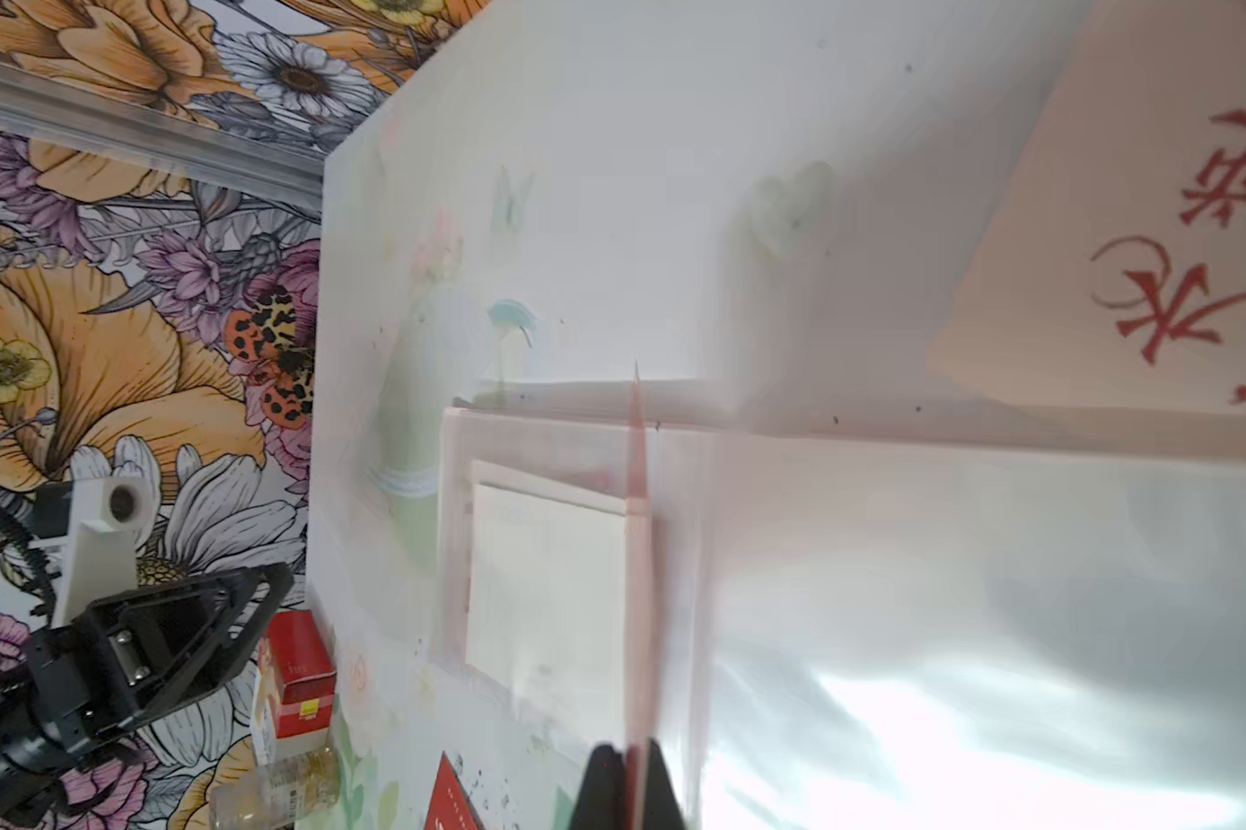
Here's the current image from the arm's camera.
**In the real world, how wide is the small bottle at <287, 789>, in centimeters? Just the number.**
5.5

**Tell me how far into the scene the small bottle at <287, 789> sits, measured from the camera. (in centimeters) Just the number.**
52.9

